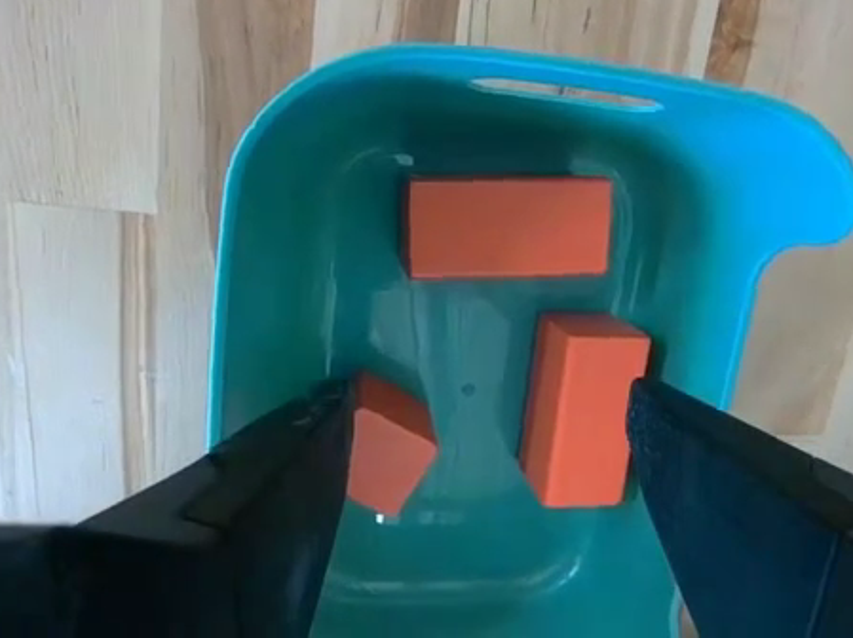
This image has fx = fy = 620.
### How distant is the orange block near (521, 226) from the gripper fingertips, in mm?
84 millimetres

